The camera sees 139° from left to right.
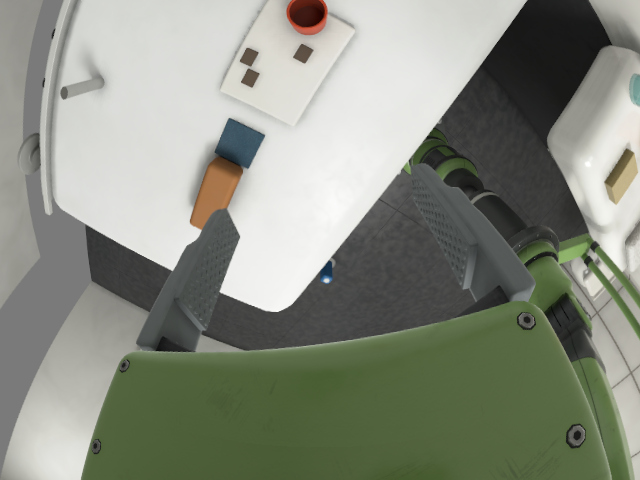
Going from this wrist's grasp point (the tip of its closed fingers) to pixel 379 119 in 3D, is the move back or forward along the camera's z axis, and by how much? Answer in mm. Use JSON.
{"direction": "forward", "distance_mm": 189}

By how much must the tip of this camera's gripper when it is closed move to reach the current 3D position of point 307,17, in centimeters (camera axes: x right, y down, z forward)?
(-1.5, -25.0, 9.7)

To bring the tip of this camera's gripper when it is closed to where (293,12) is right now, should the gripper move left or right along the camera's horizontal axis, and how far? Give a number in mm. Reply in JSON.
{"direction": "left", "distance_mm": 31}

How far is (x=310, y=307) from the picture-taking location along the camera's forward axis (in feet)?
6.17

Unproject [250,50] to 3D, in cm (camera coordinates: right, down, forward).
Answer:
(-8.8, -23.9, 26.5)

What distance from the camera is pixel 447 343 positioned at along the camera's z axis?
0.04m

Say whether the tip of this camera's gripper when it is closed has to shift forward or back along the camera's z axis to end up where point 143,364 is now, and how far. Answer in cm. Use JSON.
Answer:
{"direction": "back", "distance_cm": 9.4}

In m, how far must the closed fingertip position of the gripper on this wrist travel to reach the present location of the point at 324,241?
0.32

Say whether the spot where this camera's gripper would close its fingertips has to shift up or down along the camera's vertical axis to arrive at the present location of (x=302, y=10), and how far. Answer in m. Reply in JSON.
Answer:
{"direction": "up", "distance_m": 0.258}

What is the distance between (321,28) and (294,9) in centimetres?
4.1

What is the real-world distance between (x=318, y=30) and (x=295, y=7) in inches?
1.60

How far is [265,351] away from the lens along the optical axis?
5.1 cm

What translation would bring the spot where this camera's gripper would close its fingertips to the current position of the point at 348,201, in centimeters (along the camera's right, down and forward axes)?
(4.6, -4.0, 26.8)

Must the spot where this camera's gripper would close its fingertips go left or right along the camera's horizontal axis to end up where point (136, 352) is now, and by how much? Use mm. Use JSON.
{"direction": "left", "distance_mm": 51}

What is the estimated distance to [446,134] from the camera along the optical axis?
1.13 m

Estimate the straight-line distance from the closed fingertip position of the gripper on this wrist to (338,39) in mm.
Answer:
257

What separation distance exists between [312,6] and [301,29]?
60mm

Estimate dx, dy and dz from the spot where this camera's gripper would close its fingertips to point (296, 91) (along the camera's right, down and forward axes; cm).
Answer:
(-3.0, -17.1, 15.9)

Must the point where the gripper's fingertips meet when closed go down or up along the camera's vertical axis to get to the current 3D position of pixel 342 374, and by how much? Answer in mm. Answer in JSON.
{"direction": "down", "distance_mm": 44}

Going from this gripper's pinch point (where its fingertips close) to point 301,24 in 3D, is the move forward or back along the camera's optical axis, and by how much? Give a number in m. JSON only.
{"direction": "forward", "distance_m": 0.102}
